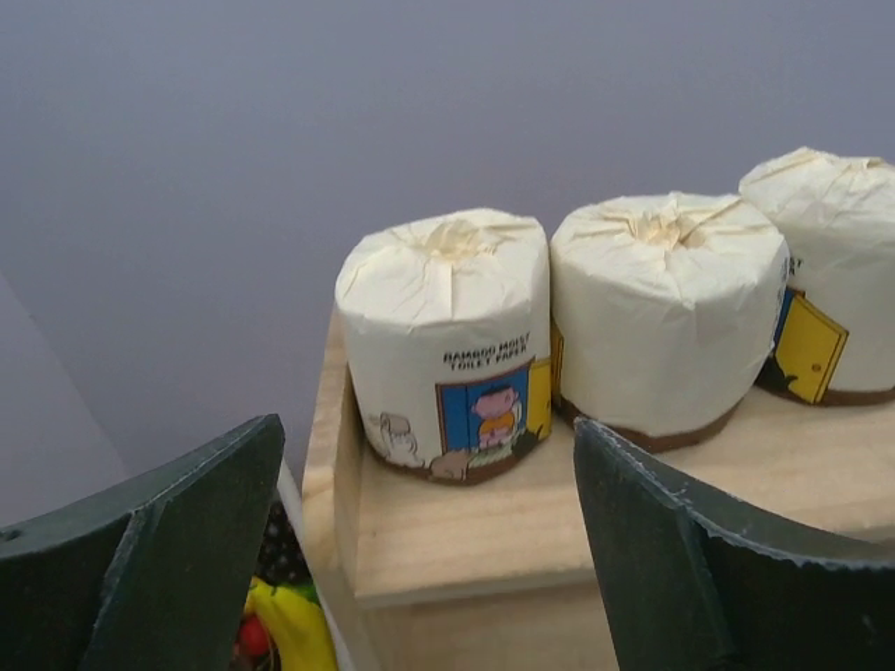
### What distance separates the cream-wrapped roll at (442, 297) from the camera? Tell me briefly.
Close to 24.4 cm.

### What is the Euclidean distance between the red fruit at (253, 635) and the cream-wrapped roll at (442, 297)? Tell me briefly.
Roughly 50.4 cm in a straight line.

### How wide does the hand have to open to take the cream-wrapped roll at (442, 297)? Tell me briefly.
10.0 cm

